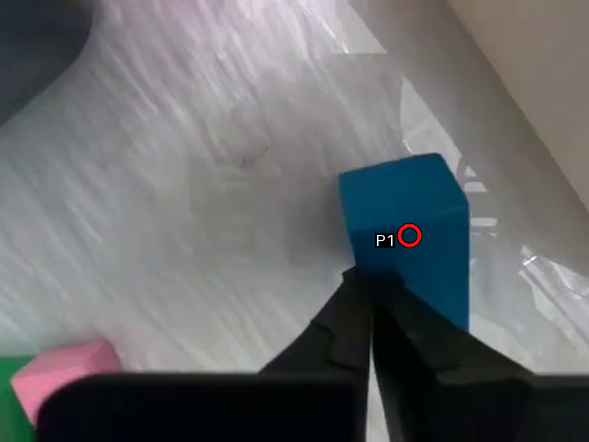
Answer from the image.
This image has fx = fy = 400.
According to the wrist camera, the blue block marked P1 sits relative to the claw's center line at 0.7 in up.
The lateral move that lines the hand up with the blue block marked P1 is 0.3 in to the right.
